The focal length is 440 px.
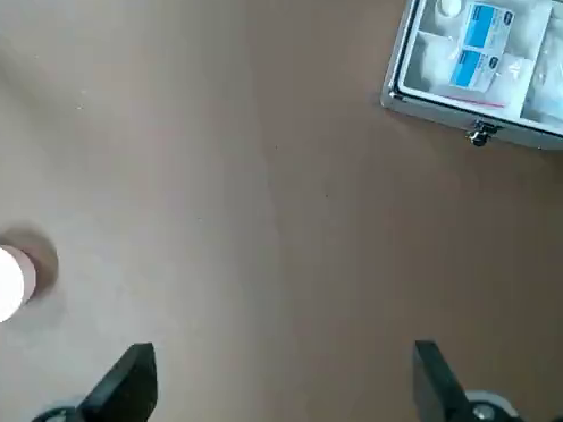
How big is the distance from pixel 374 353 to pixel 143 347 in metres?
0.573

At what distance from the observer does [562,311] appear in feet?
2.019

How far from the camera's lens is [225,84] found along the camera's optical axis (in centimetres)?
64.0

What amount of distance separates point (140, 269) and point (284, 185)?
255 mm

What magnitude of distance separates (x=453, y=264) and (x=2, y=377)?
0.721 m

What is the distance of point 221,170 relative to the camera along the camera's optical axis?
0.655 meters

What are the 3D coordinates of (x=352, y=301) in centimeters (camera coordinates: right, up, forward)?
(10.6, -13.4, 65.3)

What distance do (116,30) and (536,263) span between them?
0.702 m

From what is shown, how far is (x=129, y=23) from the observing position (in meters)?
0.647

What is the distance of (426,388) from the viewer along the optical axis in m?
0.117

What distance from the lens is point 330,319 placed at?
2.164ft

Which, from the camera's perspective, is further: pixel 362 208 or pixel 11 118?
pixel 11 118

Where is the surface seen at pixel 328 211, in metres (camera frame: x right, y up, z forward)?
(0.069, -0.001, 0.642)

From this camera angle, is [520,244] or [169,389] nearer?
[520,244]

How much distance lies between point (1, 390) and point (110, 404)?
775 mm

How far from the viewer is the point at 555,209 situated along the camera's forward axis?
60.1 cm

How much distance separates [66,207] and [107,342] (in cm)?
21.8

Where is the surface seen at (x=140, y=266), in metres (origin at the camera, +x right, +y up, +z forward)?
(-0.213, -0.083, 0.687)

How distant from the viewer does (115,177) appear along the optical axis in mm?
676

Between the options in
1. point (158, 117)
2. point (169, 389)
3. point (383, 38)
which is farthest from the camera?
point (169, 389)

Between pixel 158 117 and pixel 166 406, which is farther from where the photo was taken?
pixel 166 406

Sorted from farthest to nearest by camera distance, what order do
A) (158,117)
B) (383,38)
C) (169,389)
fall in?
(169,389) > (158,117) > (383,38)

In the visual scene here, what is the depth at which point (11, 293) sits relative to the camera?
672mm
